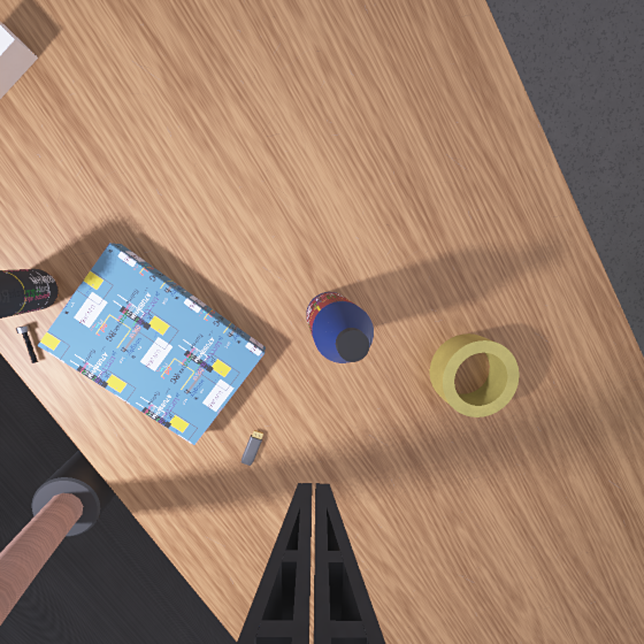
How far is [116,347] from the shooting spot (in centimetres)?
49.9

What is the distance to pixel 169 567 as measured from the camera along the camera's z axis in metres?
1.074

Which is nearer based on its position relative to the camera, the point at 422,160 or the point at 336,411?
the point at 422,160

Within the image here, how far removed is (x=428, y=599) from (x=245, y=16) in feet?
2.919

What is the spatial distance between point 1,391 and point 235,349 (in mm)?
742

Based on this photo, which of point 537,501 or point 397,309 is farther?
point 537,501

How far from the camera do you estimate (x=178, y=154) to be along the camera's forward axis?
0.500 m

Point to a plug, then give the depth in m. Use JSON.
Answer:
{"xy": [252, 447], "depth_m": 0.563}

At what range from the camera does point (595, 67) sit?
3.924 ft

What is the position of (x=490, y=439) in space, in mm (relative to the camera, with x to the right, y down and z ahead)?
(261, 183, 608)

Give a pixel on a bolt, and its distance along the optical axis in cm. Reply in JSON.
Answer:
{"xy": [28, 342], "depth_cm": 51.1}

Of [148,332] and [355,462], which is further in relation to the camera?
[355,462]

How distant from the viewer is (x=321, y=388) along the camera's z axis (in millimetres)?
569

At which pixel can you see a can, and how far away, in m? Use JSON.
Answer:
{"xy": [25, 291], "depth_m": 0.445}

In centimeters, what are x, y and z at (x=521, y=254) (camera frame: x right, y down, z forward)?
(28.7, -9.7, 56.4)

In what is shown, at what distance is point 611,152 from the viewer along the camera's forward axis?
1.244 m

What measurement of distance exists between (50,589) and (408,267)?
2.927 feet

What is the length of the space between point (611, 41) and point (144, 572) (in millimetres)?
1992

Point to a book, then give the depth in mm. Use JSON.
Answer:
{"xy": [152, 343], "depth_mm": 502}

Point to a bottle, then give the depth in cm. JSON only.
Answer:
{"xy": [335, 324], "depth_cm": 38.7}

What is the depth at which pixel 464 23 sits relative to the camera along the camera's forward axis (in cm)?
50.6

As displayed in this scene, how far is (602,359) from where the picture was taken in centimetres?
60.4
